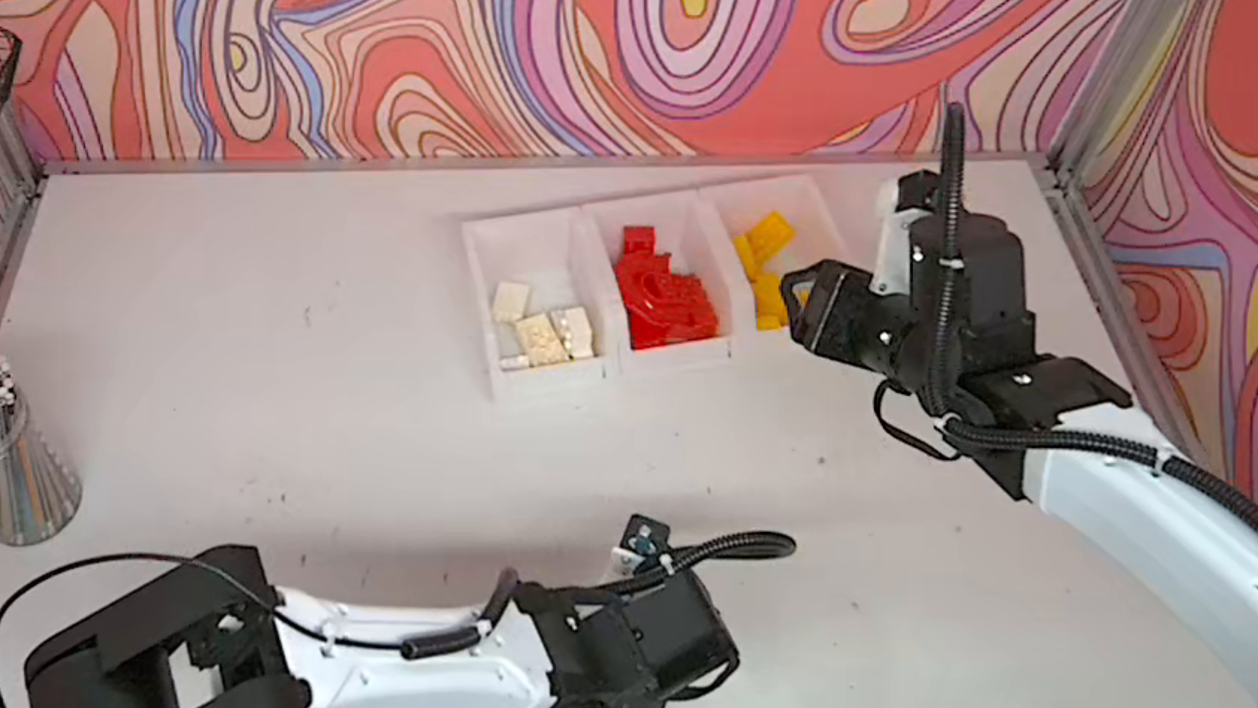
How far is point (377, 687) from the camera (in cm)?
50.0
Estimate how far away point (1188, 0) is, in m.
1.092
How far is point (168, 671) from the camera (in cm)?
50.7
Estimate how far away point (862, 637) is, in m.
0.903
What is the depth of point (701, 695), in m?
0.696
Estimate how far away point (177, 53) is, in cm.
117.5
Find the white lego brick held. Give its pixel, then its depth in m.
(543, 344), 1.064 m
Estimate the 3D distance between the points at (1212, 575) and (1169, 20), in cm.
82.0
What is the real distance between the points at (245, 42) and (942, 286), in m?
0.787
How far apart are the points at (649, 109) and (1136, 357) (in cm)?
57.1
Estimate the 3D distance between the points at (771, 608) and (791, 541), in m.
0.269
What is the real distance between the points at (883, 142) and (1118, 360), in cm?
35.4
